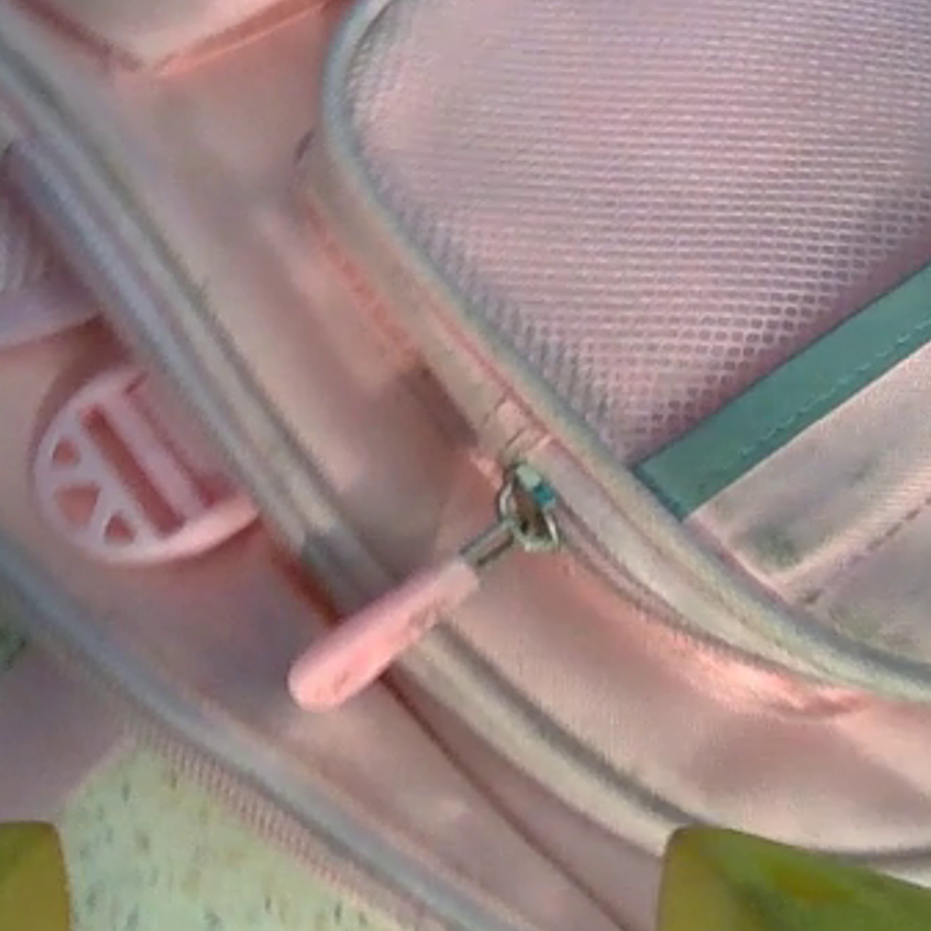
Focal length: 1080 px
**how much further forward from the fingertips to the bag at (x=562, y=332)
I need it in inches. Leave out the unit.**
3.0

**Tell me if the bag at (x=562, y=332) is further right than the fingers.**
Yes

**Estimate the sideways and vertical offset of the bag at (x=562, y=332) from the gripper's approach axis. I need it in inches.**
1.1 to the right, then 1.0 up

